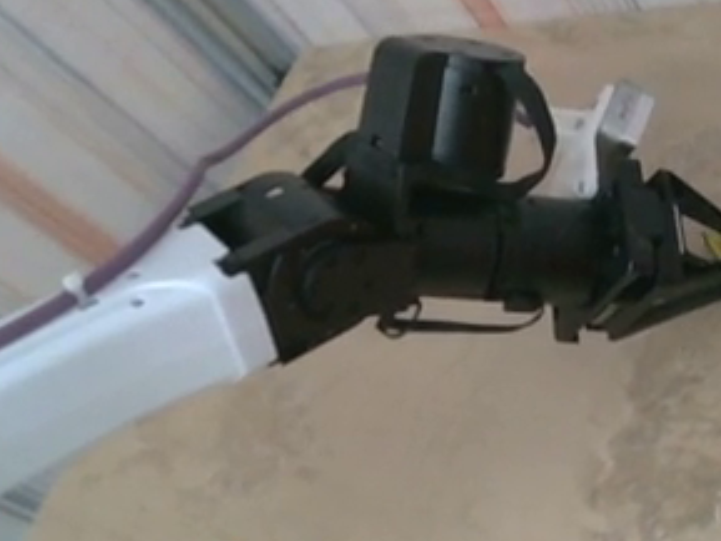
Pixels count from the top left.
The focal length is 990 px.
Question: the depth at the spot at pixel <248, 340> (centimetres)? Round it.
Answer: Close to 41 cm.

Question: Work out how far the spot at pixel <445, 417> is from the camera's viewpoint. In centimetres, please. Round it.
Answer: The camera is 63 cm from the spot at pixel <445, 417>.

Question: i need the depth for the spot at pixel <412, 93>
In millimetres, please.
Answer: 439 mm.

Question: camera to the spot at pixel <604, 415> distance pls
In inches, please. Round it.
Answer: Its depth is about 22 in.

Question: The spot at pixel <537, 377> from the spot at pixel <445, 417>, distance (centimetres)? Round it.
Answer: Around 7 cm.

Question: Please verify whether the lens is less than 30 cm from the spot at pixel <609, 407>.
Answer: Nope.

